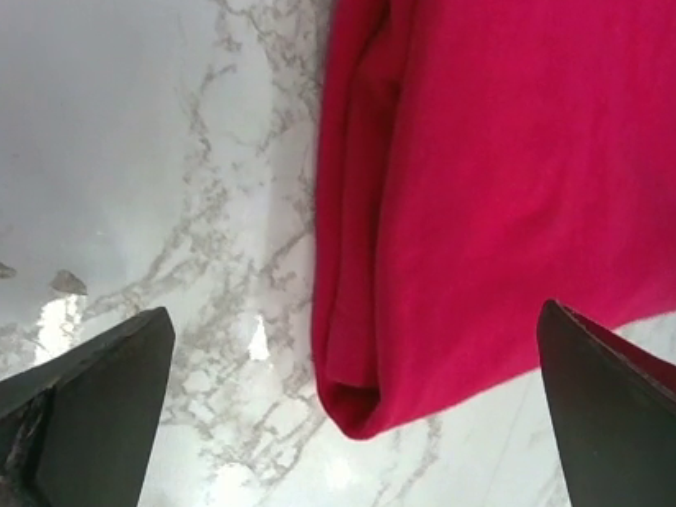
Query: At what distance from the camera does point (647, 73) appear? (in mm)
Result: That's 238 mm.
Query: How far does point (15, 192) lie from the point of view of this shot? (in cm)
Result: 14.1 cm.
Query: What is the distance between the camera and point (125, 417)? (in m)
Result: Close to 0.121 m.
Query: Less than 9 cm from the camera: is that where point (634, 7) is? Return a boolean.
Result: False
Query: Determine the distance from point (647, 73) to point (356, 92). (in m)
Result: Roughly 0.132 m.
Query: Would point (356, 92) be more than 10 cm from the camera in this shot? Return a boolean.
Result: True
